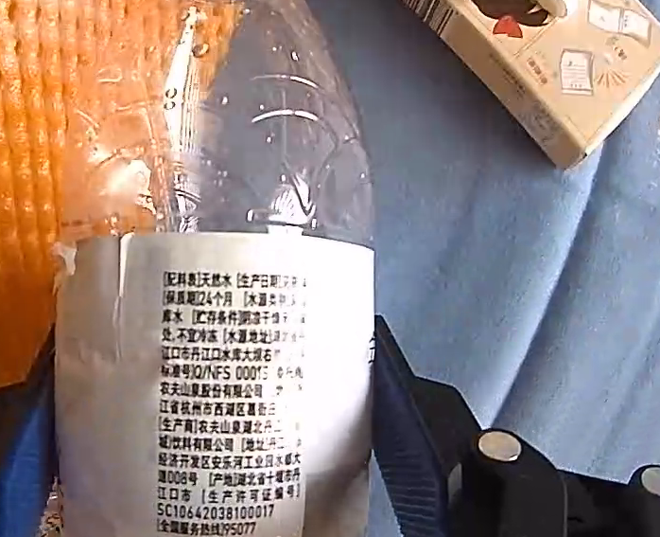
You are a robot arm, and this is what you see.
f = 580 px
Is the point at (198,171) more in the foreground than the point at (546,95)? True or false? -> True.
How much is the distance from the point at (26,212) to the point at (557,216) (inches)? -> ~5.5 inches.
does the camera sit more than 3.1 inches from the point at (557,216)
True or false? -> True.
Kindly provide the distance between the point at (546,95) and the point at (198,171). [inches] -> ~3.9 inches.
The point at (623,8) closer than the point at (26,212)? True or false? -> False.
